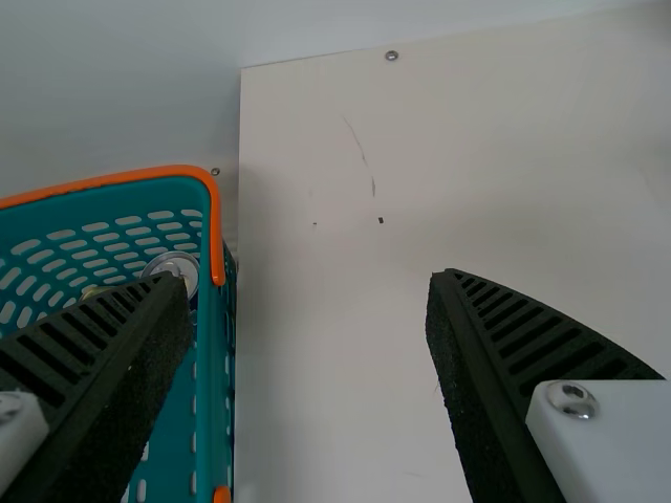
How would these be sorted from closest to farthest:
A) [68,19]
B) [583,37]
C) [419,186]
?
[419,186] < [68,19] < [583,37]

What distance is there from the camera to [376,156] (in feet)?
1.272

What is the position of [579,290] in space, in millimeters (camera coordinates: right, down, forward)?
(187, 35, 311)

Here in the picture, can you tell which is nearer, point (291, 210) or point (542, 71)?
point (291, 210)

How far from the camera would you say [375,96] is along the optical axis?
0.421 metres

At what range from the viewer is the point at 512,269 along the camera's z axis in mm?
324

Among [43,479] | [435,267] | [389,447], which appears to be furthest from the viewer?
[435,267]

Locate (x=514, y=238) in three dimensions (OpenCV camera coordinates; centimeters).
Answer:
(14.7, -0.6, 33.6)

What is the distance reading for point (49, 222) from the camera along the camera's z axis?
38.1 centimetres

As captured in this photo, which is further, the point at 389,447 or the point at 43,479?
the point at 389,447

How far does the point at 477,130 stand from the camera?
0.389 meters

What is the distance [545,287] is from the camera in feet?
1.033

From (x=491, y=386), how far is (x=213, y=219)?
255 millimetres

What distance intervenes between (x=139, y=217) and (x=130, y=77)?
0.180m

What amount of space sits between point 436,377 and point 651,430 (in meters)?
0.245

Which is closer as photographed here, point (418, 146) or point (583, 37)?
point (418, 146)

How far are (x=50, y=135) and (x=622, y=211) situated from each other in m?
0.639

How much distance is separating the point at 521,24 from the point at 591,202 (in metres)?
0.231

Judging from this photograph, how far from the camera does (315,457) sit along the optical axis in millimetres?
280

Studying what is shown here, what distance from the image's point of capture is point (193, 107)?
50.3cm

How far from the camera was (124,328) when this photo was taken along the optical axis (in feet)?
0.299

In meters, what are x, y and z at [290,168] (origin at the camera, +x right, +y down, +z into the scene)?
(-0.043, -0.074, 0.393)

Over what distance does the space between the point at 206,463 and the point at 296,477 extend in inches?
3.11
